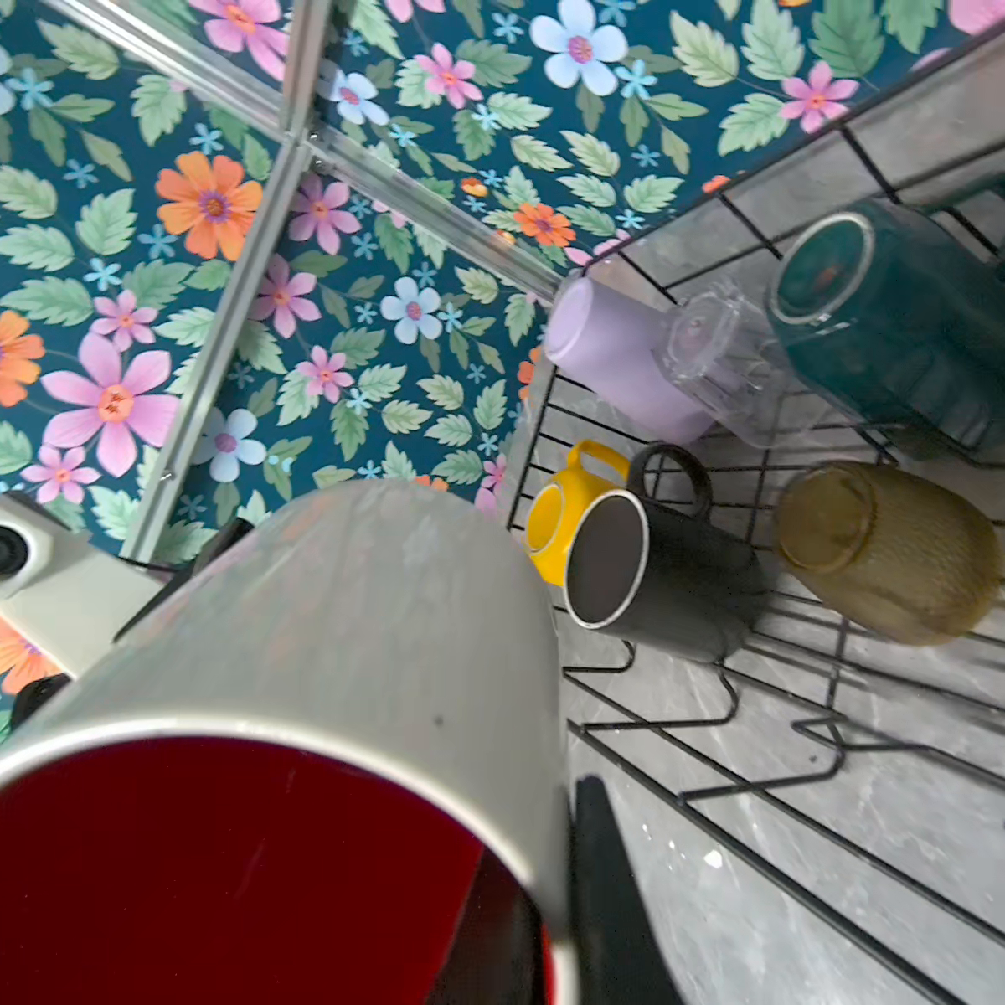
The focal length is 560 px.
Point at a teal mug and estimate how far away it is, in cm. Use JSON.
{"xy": [909, 337], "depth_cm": 22.4}
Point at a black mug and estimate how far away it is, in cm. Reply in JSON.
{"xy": [664, 577], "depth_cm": 30.6}
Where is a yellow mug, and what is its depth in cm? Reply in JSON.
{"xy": [574, 487], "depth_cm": 39.0}
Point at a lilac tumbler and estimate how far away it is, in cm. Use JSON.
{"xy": [603, 337], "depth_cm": 38.7}
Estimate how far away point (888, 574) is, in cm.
22.7
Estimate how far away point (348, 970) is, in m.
0.112
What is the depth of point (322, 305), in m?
0.761
